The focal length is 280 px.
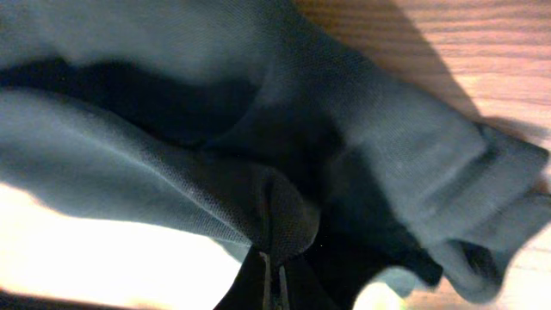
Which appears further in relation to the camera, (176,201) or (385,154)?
(176,201)

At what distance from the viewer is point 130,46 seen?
0.432 feet

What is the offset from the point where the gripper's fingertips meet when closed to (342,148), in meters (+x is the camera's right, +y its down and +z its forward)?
(0.034, -0.037, 0.043)

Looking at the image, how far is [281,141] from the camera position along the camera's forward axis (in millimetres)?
144

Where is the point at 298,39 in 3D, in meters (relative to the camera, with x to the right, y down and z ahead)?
(0.011, -0.049, 0.118)

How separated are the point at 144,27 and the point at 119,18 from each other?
0.012 meters

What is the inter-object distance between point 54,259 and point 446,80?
0.326 m

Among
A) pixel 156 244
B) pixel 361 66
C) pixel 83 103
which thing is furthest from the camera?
pixel 156 244

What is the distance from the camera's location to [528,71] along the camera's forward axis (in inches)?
4.67

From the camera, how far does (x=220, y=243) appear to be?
0.664ft

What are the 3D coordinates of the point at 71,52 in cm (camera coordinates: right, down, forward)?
(-10.1, -5.0, 13.9)

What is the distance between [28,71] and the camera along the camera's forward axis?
14.7 centimetres

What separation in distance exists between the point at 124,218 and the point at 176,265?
64 millimetres

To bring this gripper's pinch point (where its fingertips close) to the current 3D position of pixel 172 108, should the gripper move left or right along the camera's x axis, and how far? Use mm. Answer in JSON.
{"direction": "left", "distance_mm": 53}

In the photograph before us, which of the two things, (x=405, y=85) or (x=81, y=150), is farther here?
(x=81, y=150)

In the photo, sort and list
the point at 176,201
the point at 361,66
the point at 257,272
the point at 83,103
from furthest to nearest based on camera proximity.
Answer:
the point at 176,201 > the point at 83,103 > the point at 361,66 > the point at 257,272

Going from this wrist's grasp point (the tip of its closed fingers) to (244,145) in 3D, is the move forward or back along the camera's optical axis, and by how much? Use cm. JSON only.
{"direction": "forward", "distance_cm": 5.2}

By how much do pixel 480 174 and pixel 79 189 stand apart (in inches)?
9.11

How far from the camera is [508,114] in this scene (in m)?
0.129

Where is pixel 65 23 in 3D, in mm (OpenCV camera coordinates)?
(-98, -61, 131)

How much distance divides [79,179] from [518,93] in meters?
0.244

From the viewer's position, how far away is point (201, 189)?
0.429ft

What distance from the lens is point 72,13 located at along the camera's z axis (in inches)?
5.01

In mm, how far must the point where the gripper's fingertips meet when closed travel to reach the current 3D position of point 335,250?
82

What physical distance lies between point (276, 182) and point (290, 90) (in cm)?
4.5

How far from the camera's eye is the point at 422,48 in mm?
120
